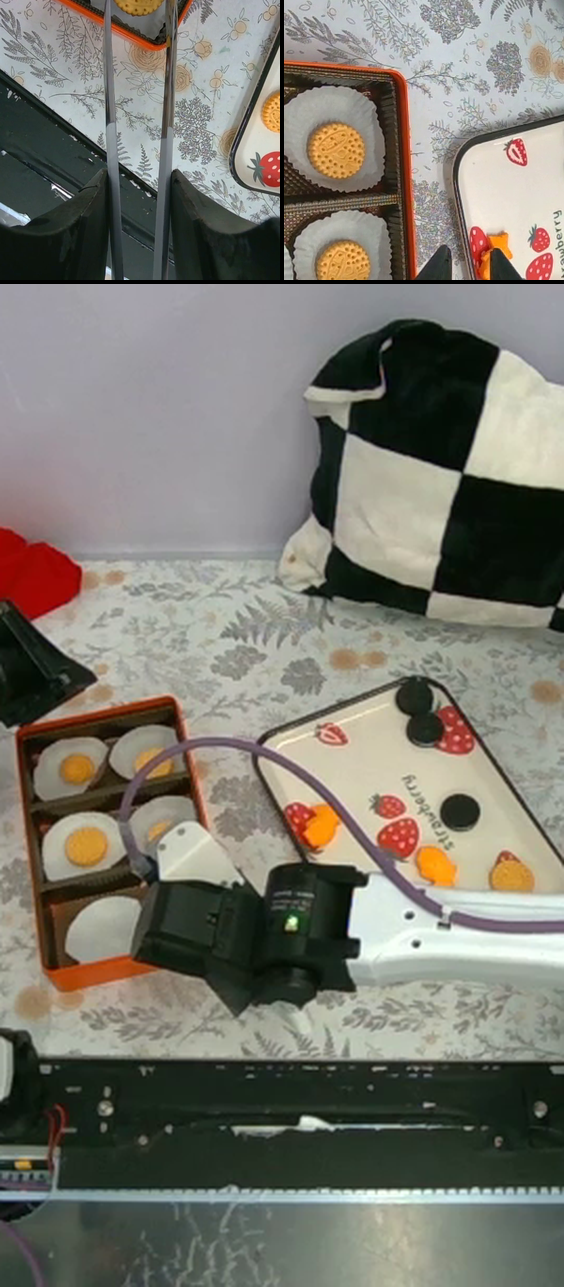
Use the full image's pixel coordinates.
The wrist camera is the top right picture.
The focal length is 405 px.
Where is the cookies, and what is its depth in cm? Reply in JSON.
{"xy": [337, 151], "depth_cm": 34.3}
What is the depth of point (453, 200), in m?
0.445
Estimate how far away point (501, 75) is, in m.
0.474
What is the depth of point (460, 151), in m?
0.426
